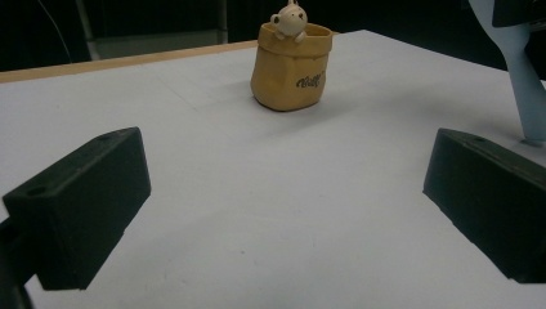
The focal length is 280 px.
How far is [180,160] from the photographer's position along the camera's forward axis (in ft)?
0.724

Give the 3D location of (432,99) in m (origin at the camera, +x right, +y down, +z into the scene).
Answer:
(0.211, -0.074, 0.370)

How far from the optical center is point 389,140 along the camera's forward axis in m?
0.273

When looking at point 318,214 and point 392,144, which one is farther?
point 392,144

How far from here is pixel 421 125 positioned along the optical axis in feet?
1.005

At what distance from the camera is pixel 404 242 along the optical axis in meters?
0.175

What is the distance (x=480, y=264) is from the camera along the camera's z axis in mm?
167

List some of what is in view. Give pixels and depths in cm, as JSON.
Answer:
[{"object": "brush handle", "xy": [524, 83], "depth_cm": 25.3}, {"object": "pot", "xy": [292, 63], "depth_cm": 27.1}]

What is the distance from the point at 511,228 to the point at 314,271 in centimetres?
10.8

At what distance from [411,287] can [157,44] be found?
5.899ft

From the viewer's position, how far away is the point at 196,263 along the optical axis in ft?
0.496

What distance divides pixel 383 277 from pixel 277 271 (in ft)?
0.193

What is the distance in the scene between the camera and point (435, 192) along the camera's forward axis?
8.2 cm

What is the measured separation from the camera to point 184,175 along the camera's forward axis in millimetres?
207

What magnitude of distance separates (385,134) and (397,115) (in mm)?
55

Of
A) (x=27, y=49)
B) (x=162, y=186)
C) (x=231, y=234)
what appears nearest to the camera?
(x=231, y=234)

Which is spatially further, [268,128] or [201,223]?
[268,128]

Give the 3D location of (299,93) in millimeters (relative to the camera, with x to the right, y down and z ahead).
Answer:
(27, -65, 291)
